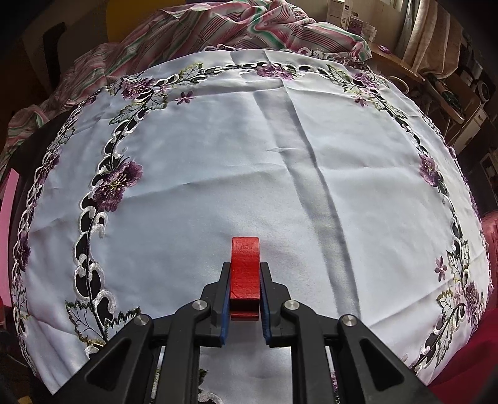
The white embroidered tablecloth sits 15.0 cm from the camera.
